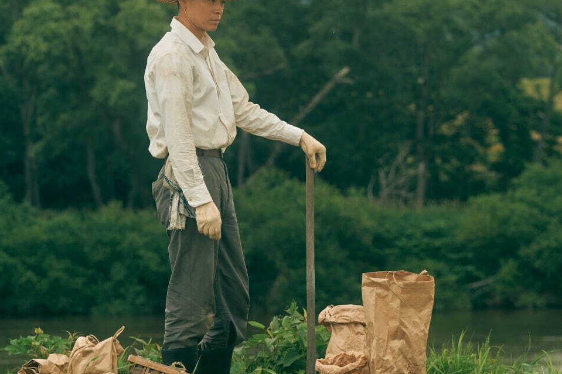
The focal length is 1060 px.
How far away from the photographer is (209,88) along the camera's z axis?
4.78 meters

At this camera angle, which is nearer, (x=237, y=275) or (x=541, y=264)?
(x=237, y=275)

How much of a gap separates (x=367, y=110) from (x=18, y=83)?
35.7 ft

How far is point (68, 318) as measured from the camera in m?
25.2

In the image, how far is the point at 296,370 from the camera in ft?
18.9

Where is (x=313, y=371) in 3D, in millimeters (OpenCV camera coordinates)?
(150, 842, 4877)

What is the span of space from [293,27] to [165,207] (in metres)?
29.0

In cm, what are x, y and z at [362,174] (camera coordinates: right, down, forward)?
(260, -41, 3399)

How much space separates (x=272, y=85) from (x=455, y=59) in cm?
623

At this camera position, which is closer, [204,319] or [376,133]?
[204,319]

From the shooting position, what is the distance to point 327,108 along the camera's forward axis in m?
34.3

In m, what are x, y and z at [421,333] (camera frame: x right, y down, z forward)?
(0.60, 0.62, 4.55)

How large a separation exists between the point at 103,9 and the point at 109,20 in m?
0.32

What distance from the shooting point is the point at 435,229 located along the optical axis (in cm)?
2826

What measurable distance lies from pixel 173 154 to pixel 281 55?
2682 centimetres

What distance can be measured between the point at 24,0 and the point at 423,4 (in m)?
11.8

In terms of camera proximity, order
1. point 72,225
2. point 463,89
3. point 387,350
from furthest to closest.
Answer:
point 463,89
point 72,225
point 387,350

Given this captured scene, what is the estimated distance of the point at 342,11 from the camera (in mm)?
32245

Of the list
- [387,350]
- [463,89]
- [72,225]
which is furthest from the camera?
[463,89]

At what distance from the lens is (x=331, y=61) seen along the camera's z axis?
107 ft

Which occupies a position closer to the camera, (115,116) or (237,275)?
(237,275)

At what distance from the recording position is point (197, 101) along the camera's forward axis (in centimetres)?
477

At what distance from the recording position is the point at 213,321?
479cm
